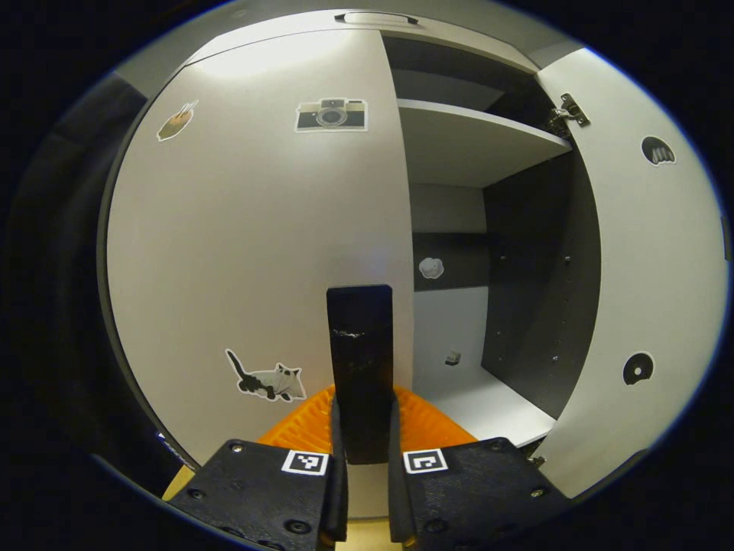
Can you tell me whether the spot at (x=309, y=274) or the shelf near (x=472, y=138) is closer to the camera? Return JSON. Answer: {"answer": "spot at (x=309, y=274)"}
The spot at (x=423, y=409) and the spot at (x=303, y=206): which is further from the camera? Return JSON. Answer: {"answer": "spot at (x=303, y=206)"}
What's the depth to the spot at (x=424, y=226), in mm? A rough figure will do. Return JSON. Answer: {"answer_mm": 444}
what is distance between the shelf near (x=472, y=138) and the spot at (x=171, y=334)
I need it in mm. A rough figure will do. Return JSON. Answer: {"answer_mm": 364}
